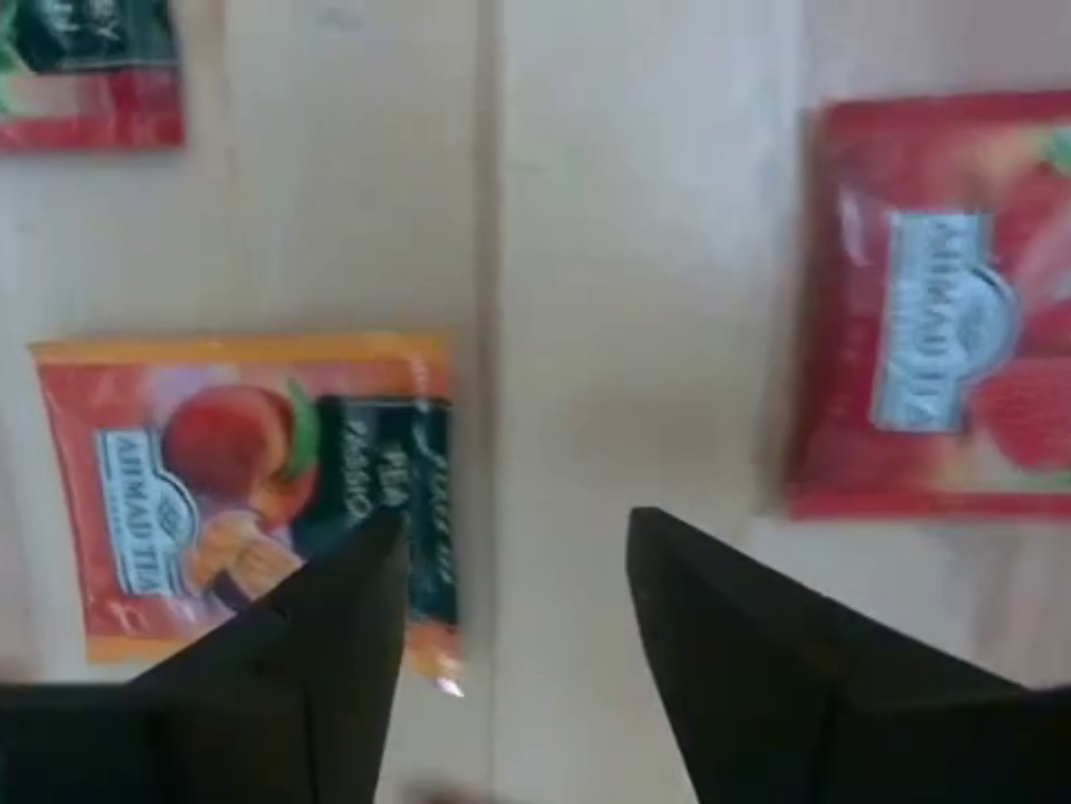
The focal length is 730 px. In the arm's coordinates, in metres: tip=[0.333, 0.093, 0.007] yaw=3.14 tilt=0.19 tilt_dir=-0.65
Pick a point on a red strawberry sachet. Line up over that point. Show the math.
Red strawberry sachet: pixel (978, 414)
Going straight down, the gripper lands at: (522, 494)
Error right in the picture ~ 0.068 m
Error up in the picture ~ 0.017 m
Picture right, in the arm's axes = (cos(yaw), sin(yaw)) = (cos(3.14), sin(3.14)) = (-1.000, 0.002)
Picture up, in the arm's axes = (-sin(yaw), cos(yaw)) = (-0.002, -1.000)
Move = error right * picture right + error up * picture up = 0.068 * (-1.000, 0.002) + 0.017 * (-0.002, -1.000) = (-0.068, -0.017) m
Target = tip + move = (0.333, 0.093) + (-0.068, -0.017) = (0.265, 0.076) m
Length of the move = sqrt((-0.068)**2 + (-0.017)**2) = 0.070 m
Already lined up (within 0.02 m)? 0.070 >= 0.02, so no
